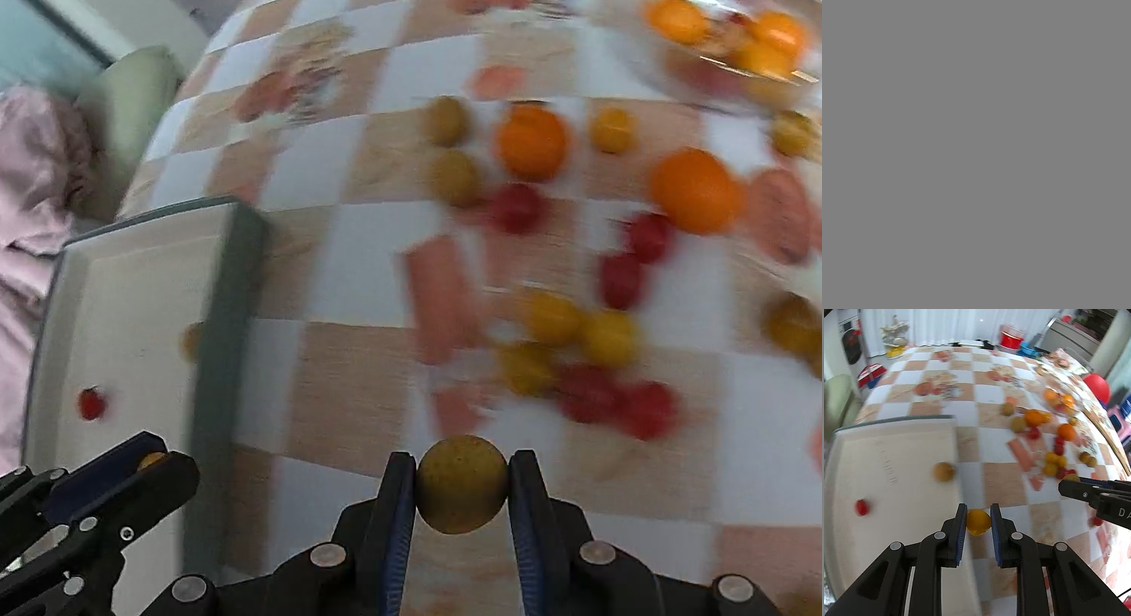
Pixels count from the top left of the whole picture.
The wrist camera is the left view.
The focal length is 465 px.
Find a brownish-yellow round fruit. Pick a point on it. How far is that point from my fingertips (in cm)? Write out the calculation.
Where the fingertips would meet: at (463, 477), depth ~ 12.9 cm
Brownish-yellow round fruit: at (461, 494), depth ~ 10.8 cm
Ahead = object depth - fingertip depth = 10.8 - 12.9 = -2.1 cm
Right of the fingertips ~ -0.1 cm
Down from the fingertips ~ -0.2 cm
Total distance = sqrt(ahead**2 + right**2 + down**2) = sqrt((-2.1)**2 + (-0.1)**2 + (-0.2)**2) = 2.1 cm
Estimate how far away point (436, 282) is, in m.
0.204
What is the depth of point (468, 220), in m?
0.208
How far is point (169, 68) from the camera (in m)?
0.594
